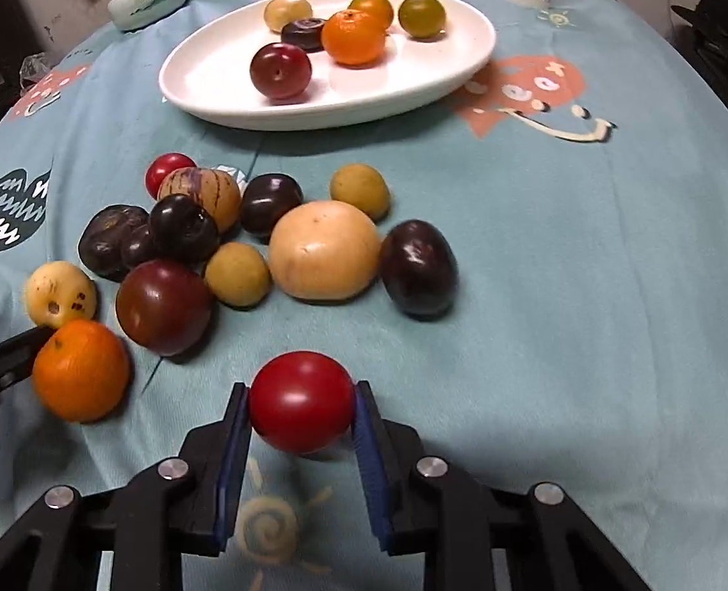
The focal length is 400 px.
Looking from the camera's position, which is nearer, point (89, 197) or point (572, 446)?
point (572, 446)

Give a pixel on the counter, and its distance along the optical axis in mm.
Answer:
[597,274], 154 mm

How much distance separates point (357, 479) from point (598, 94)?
292 millimetres

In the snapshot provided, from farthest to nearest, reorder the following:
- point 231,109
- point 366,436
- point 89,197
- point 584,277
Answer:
point 89,197
point 231,109
point 584,277
point 366,436

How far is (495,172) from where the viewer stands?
19.0cm

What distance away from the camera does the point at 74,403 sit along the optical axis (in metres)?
0.117

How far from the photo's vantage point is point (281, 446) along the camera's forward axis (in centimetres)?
10.8

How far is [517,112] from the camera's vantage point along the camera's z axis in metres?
0.220

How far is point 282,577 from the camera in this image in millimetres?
105

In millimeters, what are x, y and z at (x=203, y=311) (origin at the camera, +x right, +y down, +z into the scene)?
(-61, 6, 140)

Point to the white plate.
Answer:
[463,63]

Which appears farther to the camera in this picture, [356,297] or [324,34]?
[324,34]

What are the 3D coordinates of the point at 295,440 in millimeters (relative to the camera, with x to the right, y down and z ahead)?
(-18, 41, 105)

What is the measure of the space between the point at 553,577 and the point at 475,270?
0.421ft

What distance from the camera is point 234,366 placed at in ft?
0.487

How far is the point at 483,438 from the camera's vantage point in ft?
0.414

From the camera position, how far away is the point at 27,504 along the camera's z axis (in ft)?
0.365

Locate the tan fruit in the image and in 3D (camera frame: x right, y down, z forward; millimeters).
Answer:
(324, 251), at (-14, -16, 145)

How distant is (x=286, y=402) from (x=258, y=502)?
0.158 ft

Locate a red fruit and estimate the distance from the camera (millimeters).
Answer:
(302, 410), 103 millimeters

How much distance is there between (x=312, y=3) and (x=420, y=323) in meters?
0.348
